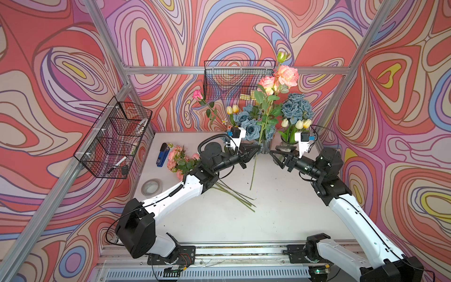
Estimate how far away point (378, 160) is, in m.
0.765
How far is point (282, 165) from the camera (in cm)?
62.4
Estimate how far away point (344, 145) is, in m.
0.986
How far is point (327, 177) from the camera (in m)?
0.561
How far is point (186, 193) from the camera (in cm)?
51.1
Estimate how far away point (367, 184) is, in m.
0.819
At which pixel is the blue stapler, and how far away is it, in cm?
(164, 150), 108.2 cm
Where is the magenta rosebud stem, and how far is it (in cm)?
(197, 94), 83.4 cm
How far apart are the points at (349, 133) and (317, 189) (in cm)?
56.7
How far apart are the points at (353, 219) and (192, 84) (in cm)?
94.5
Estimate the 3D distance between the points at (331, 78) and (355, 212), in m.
0.794
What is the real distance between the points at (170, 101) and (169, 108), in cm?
5.3
